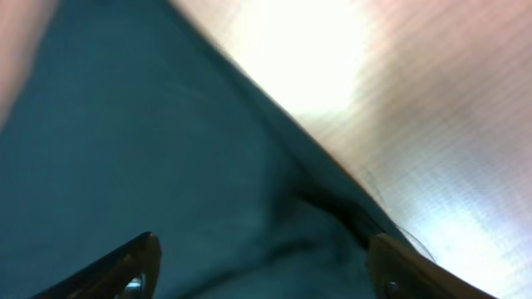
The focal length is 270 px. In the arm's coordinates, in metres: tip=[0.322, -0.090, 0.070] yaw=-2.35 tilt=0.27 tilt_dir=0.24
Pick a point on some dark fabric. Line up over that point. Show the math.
Dark fabric: at (150, 145)
Spot straight below the gripper: (294, 167)
Offset right in the image ~ -0.107 m
Offset up in the image ~ 0.006 m
Image right, in the arm's axes = (cos(yaw), sin(yaw)) = (cos(-2.35), sin(-2.35)) = (-0.703, -0.711)
Image up, in the arm's axes = (-sin(yaw), cos(yaw)) = (0.711, -0.703)
Move = offset right * image right + offset up * image up = -0.107 * (-0.703, -0.711) + 0.006 * (0.711, -0.703) = (0.079, 0.072) m
New position = tip + move = (0.322, -0.090) + (0.079, 0.072) = (0.401, -0.018) m
Length of the move = sqrt(0.079**2 + 0.072**2) = 0.107 m
Lined up to begin with (within 0.02 m)? 0.107 >= 0.02, so no
